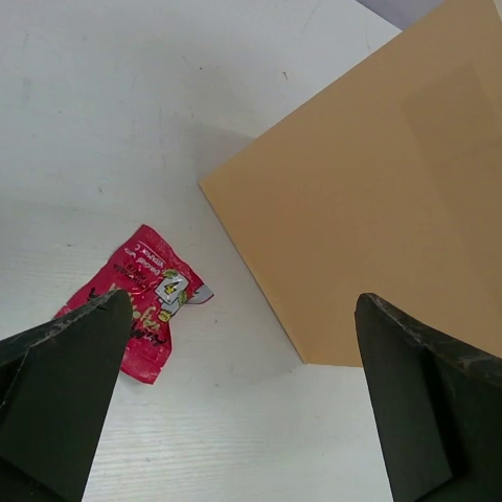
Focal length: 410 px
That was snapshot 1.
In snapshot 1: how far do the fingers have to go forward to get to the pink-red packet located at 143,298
10.0 cm
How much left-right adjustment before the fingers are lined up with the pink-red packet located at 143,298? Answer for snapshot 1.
left: 8.5 cm
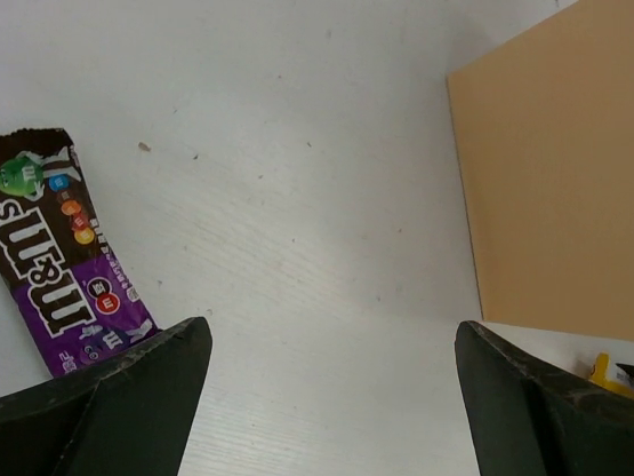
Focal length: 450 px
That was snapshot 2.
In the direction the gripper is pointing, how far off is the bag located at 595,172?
14.0 cm
